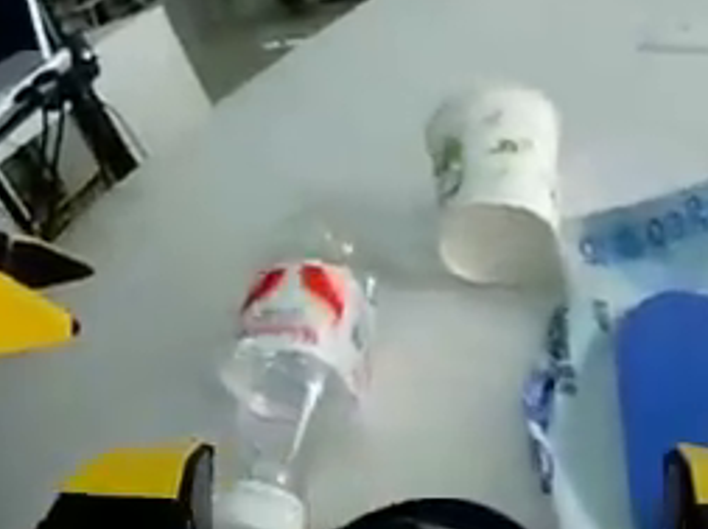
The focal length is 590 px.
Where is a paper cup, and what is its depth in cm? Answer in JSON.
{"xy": [491, 135], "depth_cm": 27.3}
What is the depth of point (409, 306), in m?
0.285
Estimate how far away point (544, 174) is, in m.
0.265
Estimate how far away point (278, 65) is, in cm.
68.6
